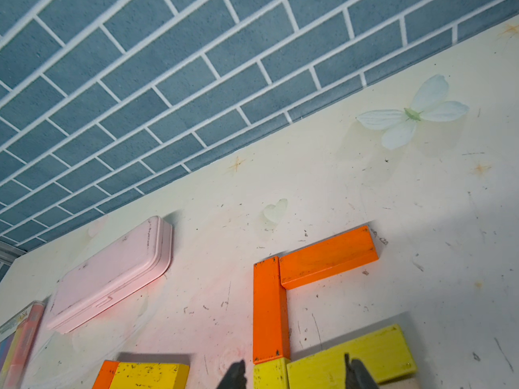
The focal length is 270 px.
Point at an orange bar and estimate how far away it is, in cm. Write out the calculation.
Pixel: (341, 253)
Edge pixels: (280, 274), (373, 242)
Size in the image = √((373 − 280)² + (274 − 242)²) = 98 px
Physical size ≈ 8.9 cm
Depth = focal length × physical size / size in the image = 270 × 8.9 / 98 = 24.5 cm
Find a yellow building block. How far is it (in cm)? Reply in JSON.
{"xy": [317, 372], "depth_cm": 19.7}
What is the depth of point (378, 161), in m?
0.297
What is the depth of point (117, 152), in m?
0.479
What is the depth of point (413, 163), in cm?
27.4
